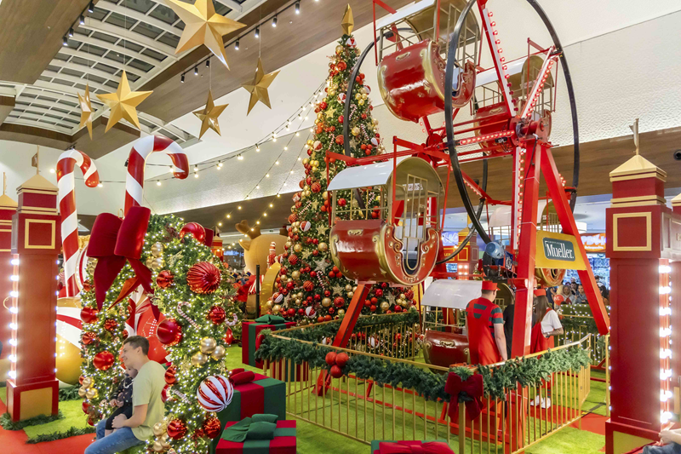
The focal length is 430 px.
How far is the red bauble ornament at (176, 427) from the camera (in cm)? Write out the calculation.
Edges: (176, 418), (176, 440)
Actual size ≈ 15.2 cm
Apparent size = 440 − 418 = 22 px
Distance from the camera = focal length × actual size ÷ apparent size = 430 × 15.2 ÷ 22 = 297.1 cm
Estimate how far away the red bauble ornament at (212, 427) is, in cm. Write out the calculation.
Edges: (211, 416), (211, 439)
Actual size ≈ 16.5 cm
Apparent size = 439 − 416 = 23 px
Distance from the camera = focal length × actual size ÷ apparent size = 430 × 16.5 ÷ 23 = 308.5 cm
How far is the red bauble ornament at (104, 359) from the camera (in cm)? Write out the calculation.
Edges: (92, 360), (114, 360)
Actual size ≈ 16.7 cm
Apparent size = 114 − 92 = 22 px
Distance from the camera = focal length × actual size ÷ apparent size = 430 × 16.7 ÷ 22 = 326.4 cm
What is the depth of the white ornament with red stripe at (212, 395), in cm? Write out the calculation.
Edges: (214, 374), (214, 412)
Actual size ≈ 26.2 cm
Apparent size = 412 − 374 = 38 px
Distance from the camera = focal length × actual size ÷ apparent size = 430 × 26.2 ÷ 38 = 296.5 cm
